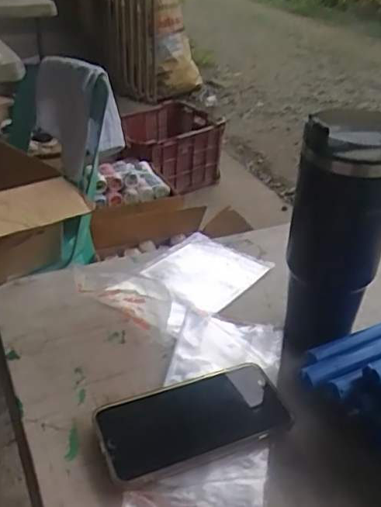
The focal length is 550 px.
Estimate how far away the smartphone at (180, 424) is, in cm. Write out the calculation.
Edge pixels: (102, 451), (279, 396)
Real size across the view ≈ 15.8 cm
Size in pixels = √((279 − 102)² + (451 − 396)²) = 185 px
Distance from the camera = focal length × real size ÷ size in pixels = 550 × 15.8 ÷ 185 = 47.0 cm
